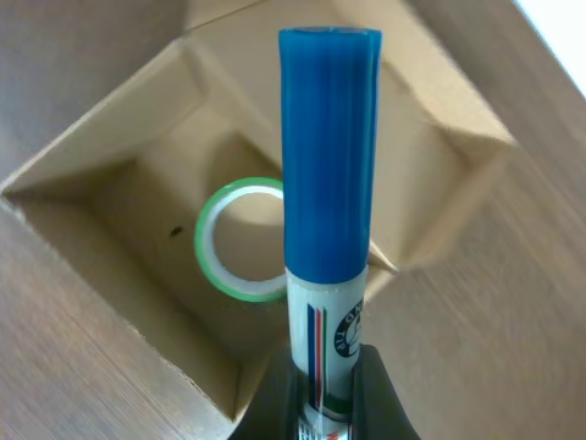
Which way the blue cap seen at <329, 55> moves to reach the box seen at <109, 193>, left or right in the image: left.
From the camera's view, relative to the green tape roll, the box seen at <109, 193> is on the left.
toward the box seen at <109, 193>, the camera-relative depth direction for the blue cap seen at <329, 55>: farther
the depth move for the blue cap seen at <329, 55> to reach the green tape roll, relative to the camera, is farther
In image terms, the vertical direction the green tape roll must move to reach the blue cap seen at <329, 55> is up.
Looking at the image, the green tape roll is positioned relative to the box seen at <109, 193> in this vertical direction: down.
